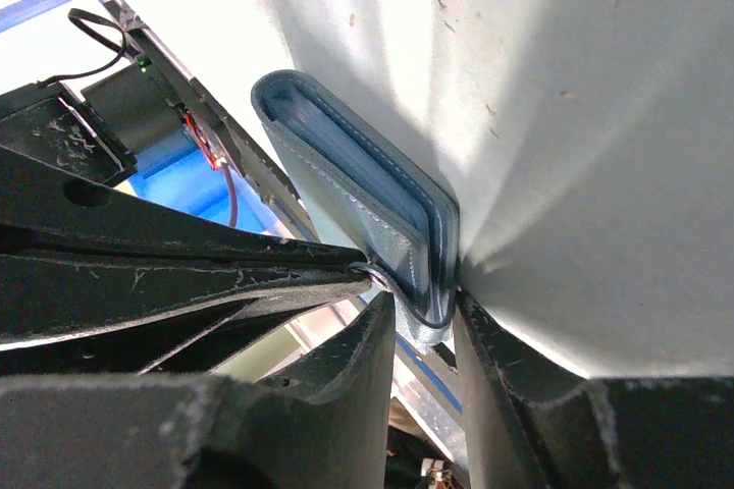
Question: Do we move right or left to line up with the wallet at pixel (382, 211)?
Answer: left

